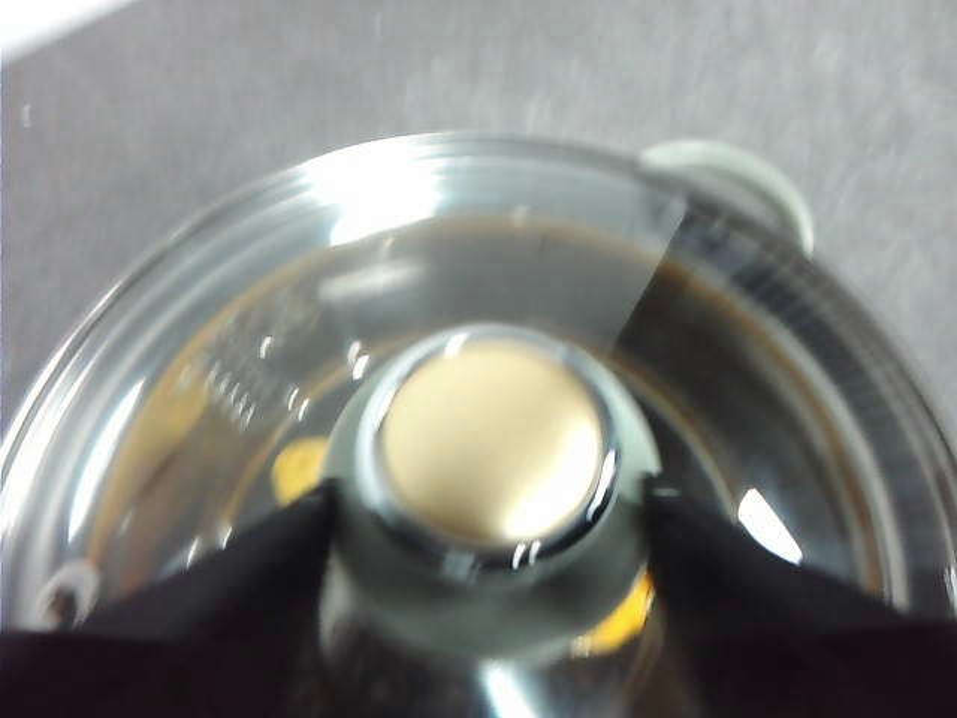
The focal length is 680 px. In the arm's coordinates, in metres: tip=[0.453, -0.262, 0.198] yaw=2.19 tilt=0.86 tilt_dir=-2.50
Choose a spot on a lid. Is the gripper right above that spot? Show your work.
Lid: at (181, 418)
Where the gripper would land: (489, 497)
Offset right in the image ≈ -0.089 m
Offset up in the image ≈ 0.039 m
Image right, in the arm's axes = (cos(yaw), sin(yaw)) = (cos(2.19), sin(2.19)) = (-0.580, 0.814)
Image up, in the arm's axes = (-sin(yaw), cos(yaw)) = (-0.814, -0.580)
Move = offset right × image right + offset up × image up = -0.089 × (-0.580, 0.814) + 0.039 × (-0.814, -0.580) = (0.020, -0.095) m
New position = tip + move = (0.453, -0.262) + (0.020, -0.095) = (0.473, -0.357) m
Length of the move = √(0.020² + (-0.095)²) = 0.097 m
Lined up (within 0.02 m)? 0.097 ≥ 0.02, so no
